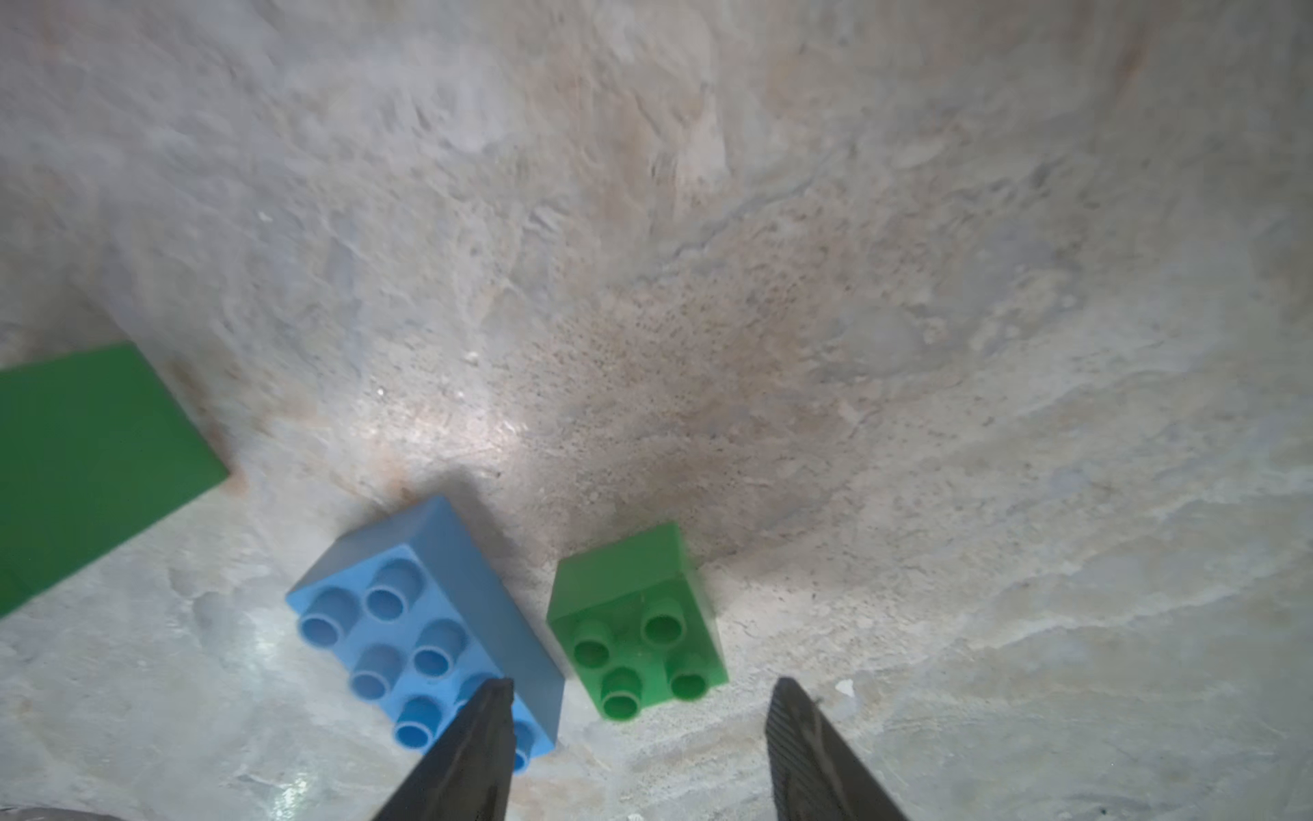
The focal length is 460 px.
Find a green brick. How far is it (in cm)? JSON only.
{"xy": [631, 622], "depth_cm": 9.6}
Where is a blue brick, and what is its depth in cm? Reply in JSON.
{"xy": [399, 600], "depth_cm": 9.6}
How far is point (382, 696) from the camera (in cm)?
10.0
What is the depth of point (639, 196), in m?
0.086
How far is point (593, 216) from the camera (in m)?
0.087
